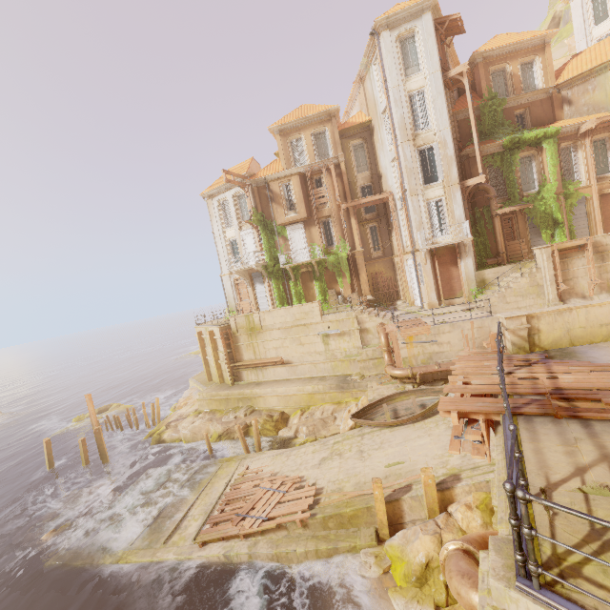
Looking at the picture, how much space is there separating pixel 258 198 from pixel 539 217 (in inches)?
899

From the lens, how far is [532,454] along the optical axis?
4684 mm

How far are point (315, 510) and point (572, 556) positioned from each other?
35.9 feet

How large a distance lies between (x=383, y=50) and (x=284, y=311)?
2017 centimetres

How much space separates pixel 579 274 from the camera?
18.6 m

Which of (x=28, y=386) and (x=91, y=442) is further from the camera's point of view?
(x=28, y=386)

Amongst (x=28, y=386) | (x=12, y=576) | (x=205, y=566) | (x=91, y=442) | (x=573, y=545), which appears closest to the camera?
(x=573, y=545)

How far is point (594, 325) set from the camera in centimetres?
849

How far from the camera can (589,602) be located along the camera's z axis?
8.82ft

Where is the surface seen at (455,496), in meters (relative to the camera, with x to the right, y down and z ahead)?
(5.24, 6.67, 10.65)

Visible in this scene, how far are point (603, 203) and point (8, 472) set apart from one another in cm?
5363

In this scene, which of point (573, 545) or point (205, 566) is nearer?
point (573, 545)

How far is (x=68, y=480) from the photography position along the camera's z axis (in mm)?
23016

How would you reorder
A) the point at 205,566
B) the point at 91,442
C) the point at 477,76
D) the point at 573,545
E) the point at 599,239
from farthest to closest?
the point at 91,442 > the point at 477,76 > the point at 599,239 > the point at 205,566 > the point at 573,545

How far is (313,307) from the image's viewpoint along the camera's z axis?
22.9 meters

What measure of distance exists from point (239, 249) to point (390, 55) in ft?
63.8

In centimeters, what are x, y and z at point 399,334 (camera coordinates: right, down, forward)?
(555, 170, 1784)

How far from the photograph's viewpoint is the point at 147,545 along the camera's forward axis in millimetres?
13562

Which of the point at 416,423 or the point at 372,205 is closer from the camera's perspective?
the point at 416,423

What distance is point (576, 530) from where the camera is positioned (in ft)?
11.0

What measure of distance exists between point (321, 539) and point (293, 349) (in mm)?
13766

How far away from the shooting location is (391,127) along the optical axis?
22641 mm

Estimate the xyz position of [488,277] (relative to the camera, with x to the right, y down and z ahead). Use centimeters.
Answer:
(1305, -193, 2169)
